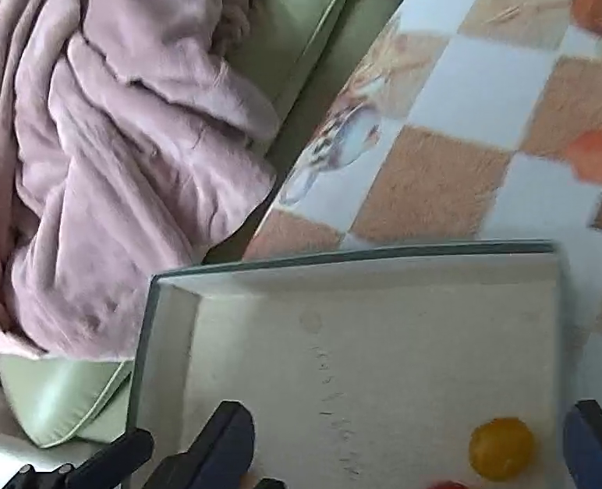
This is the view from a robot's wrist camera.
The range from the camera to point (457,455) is 159 mm.
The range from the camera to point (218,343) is 256 mm.
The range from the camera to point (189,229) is 543 mm.
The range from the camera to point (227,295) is 263 mm.
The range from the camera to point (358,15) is 696 mm.
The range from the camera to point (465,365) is 171 mm.
